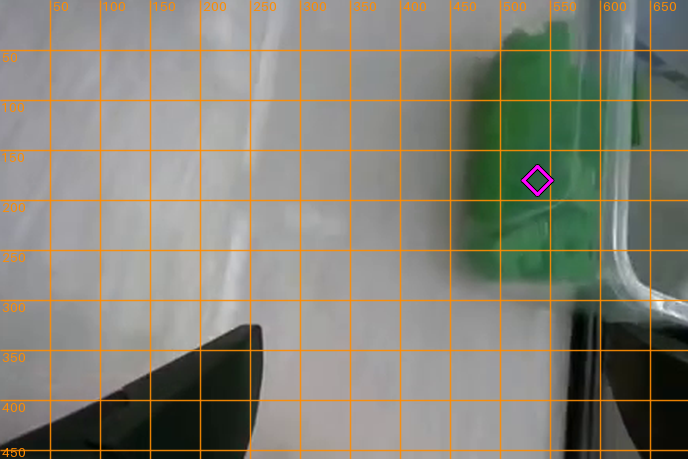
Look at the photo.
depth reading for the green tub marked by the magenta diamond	36.1 cm.
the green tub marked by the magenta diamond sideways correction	Right: 9.8 cm.
